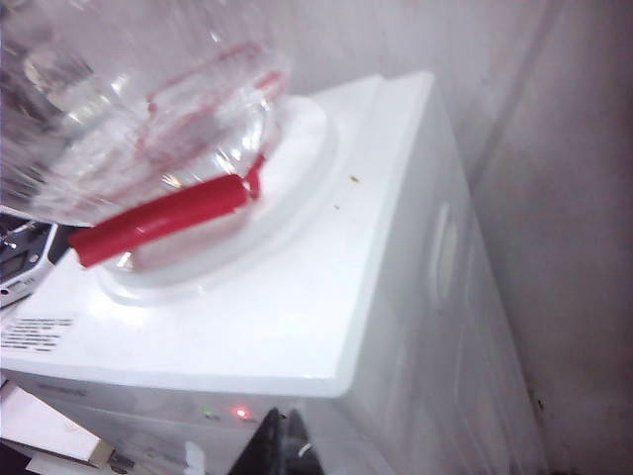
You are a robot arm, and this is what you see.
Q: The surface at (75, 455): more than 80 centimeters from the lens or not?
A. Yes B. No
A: B
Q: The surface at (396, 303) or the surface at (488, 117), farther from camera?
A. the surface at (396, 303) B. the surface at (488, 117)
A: B
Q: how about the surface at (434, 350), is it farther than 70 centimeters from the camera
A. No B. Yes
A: A
